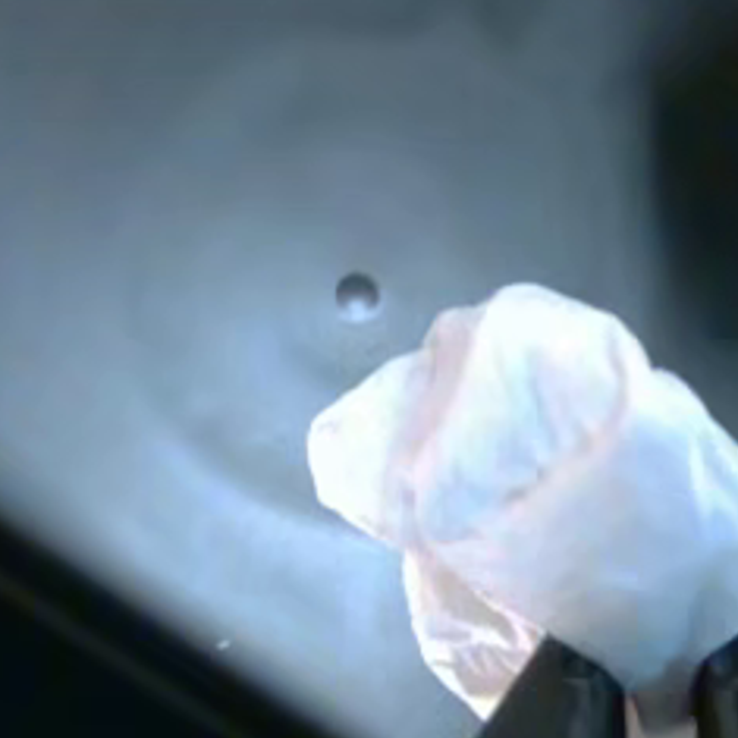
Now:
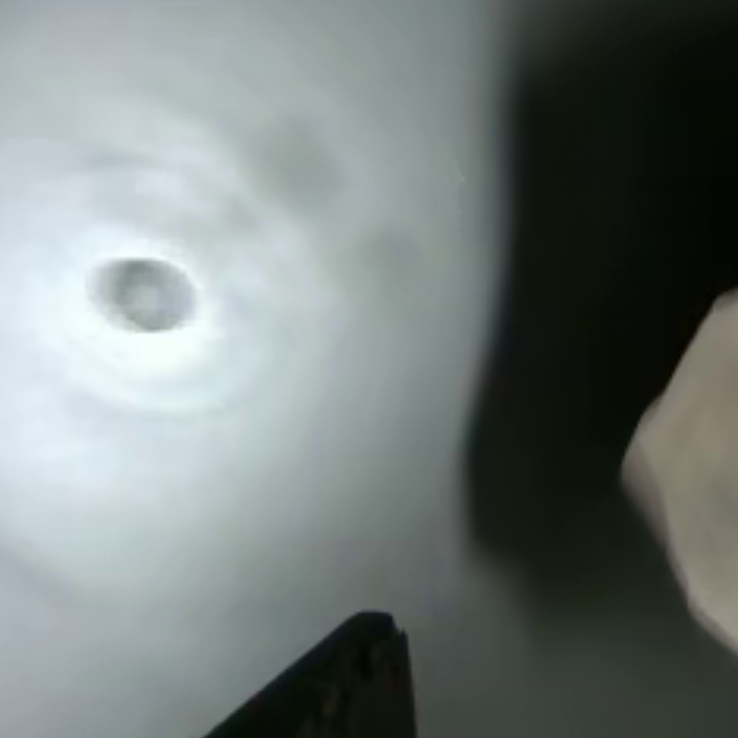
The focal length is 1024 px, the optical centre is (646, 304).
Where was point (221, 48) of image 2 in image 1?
[368, 158]
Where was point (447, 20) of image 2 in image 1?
[474, 110]
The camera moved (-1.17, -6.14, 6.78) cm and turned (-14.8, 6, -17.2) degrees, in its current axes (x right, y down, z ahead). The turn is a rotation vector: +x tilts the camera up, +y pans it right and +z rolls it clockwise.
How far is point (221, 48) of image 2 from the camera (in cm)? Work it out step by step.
Same point in image 1: (368, 158)
Lens distortion: small
Without the rotation = (368, 158) rotated by (14.8, -6, 17.2) degrees = (326, -241)
Disparity in y = -241 - 48 = -289 px
Pixels from centre = -241 - 304 = -545 px
Depth = (focal length * move down - pixels from centre * move ahead) / disparity = (1024 * (-6.14) - (-545) * 6.78) / (-289) = (-6287.36 - (-3695.1)) / (-289) = -2592.26 / (-289) = 9.0 cm
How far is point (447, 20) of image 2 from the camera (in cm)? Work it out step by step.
Same point in image 1: (474, 110)
Lens distortion: small
Without the rotation = (474, 110) rotated by (14.8, -6, 17.2) degrees = (456, -256)
Disparity in y = -256 - 20 = -276 px
Pixels from centre = -256 - 304 = -560 px
Depth = (focal length * move down - pixels from centre * move ahead) / disparity = (1024 * (-6.14) - (-560) * 6.78) / (-276) = (-6287.36 - (-3796.8)) / (-276) = -2490.56 / (-276) = 9.0 cm
